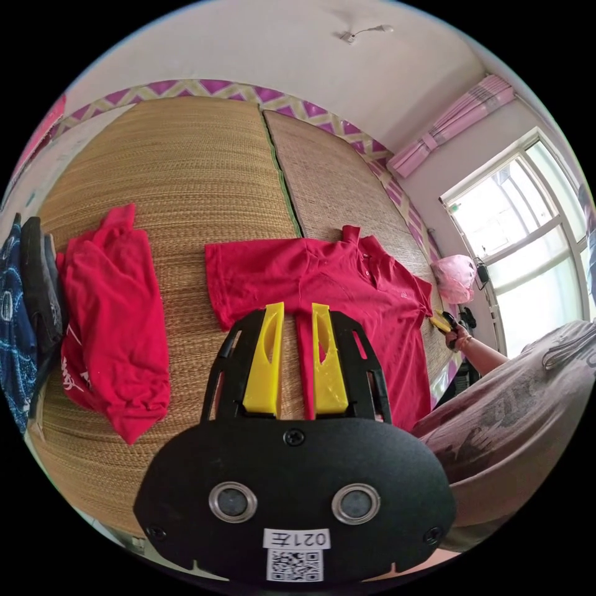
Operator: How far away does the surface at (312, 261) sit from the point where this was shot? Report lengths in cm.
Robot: Depth: 44.0 cm.
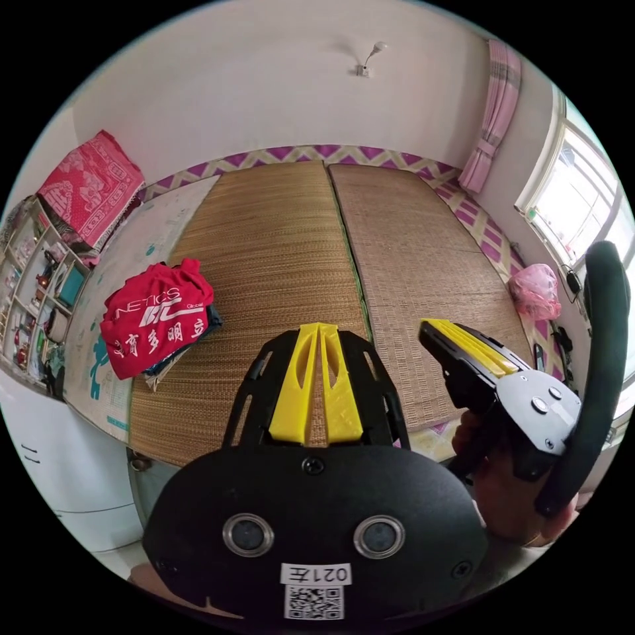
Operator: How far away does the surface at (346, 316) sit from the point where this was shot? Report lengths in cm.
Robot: Depth: 70.3 cm.
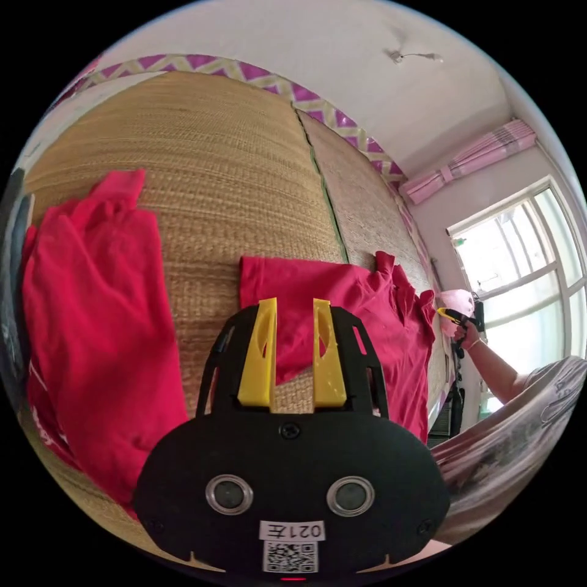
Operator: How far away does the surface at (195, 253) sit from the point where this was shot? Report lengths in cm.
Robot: Depth: 21.9 cm.
